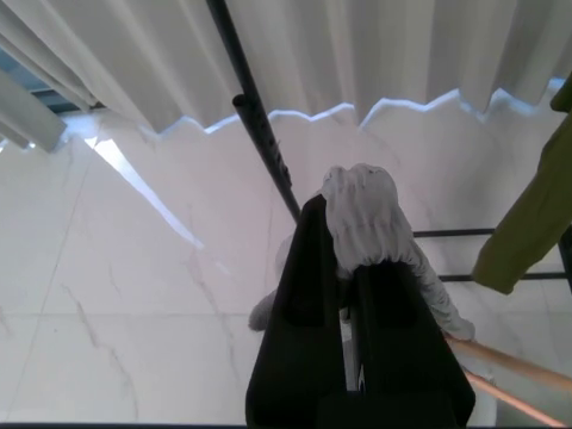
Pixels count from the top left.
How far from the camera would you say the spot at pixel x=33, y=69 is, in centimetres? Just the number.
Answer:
143.1
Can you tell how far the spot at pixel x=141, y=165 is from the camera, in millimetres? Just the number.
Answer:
1581
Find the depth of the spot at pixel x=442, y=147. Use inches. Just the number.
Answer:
52.7
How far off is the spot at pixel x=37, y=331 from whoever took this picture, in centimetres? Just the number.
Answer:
136.4
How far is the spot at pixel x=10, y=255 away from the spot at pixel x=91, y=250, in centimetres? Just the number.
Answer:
35.4
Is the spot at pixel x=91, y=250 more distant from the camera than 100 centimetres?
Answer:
yes
